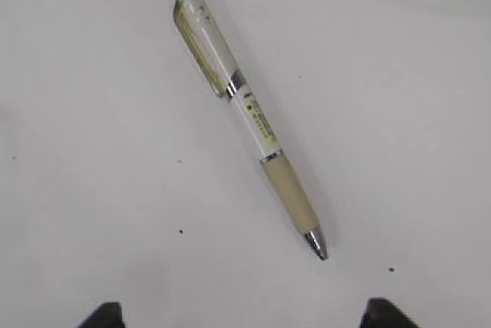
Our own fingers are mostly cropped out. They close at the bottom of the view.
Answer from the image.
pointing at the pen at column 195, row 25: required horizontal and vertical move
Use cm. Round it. left by 2 cm, then up by 4 cm
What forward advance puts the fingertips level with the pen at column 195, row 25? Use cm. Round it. 16 cm
